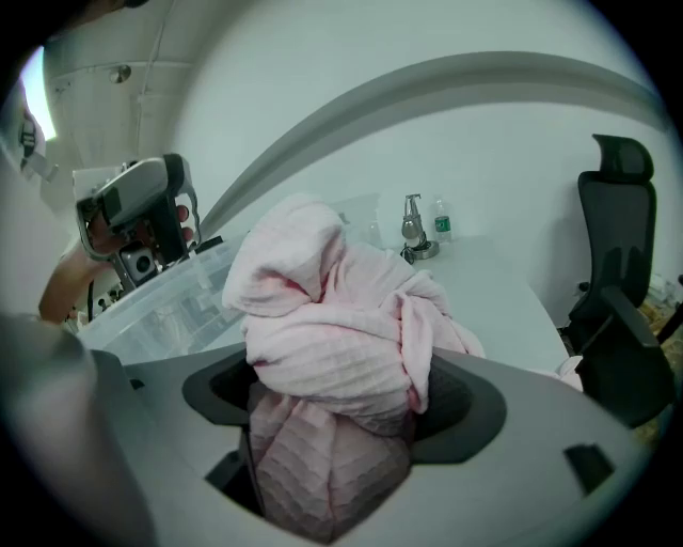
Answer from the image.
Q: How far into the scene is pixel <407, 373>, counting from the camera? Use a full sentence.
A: The z-distance from the camera to pixel <407, 373> is 6.0 cm.
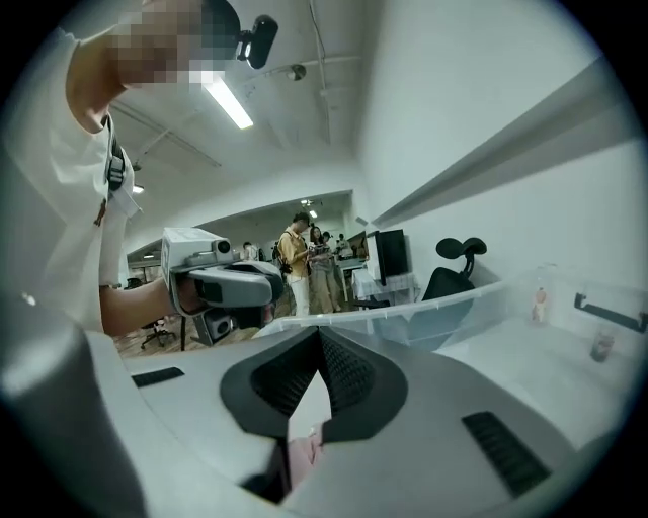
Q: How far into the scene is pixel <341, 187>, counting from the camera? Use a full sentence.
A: The z-distance from the camera to pixel <341, 187> is 271.2 cm.
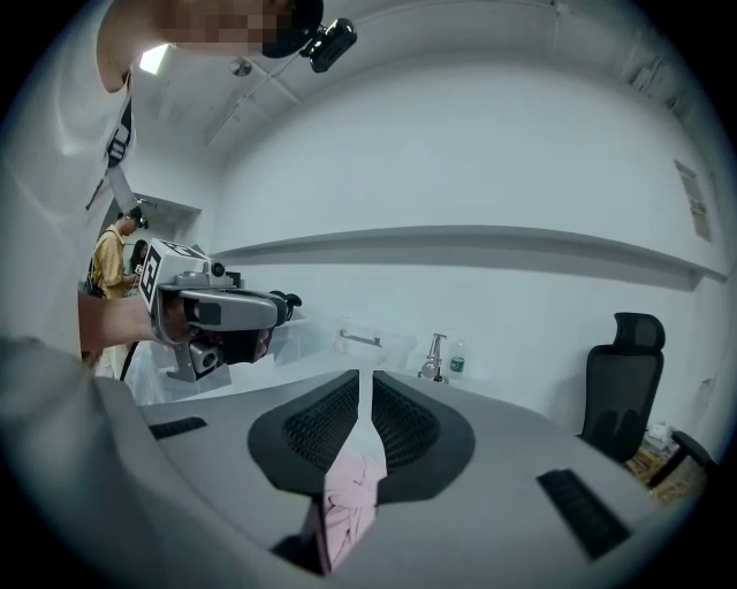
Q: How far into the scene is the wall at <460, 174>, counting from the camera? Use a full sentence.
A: The z-distance from the camera to the wall at <460, 174> is 64.2 cm.
